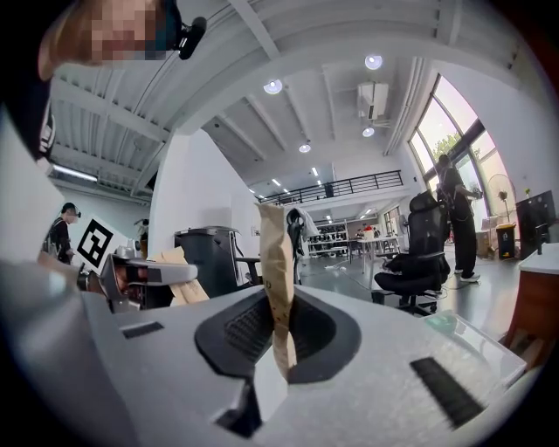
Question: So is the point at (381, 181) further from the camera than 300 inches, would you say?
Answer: no

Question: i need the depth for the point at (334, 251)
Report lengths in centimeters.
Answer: 564.5 centimeters

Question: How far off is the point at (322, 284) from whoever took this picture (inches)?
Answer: 92.4 inches

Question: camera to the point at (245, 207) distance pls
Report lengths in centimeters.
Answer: 243.2 centimeters

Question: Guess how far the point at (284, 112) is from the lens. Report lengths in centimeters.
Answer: 460.7 centimeters

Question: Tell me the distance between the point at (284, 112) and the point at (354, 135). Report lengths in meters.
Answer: 3.514 meters

